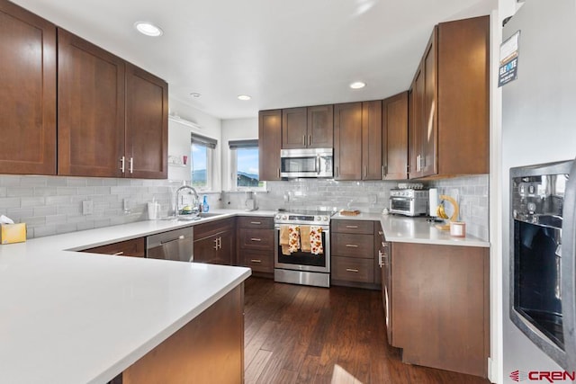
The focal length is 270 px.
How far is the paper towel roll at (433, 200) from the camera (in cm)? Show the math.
Edges: (433, 187), (433, 217)
Real size ≈ 28.9 cm
Apparent size = 217 − 187 = 30 px
Depth = focal length × real size ÷ apparent size = 270 × 28.9 ÷ 30 = 260.1 cm
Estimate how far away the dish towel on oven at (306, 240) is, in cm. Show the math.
Edges: (305, 225), (305, 252)
Real size ≈ 33.6 cm
Apparent size = 252 − 225 = 27 px
Depth = focal length × real size ÷ apparent size = 270 × 33.6 ÷ 27 = 336.0 cm
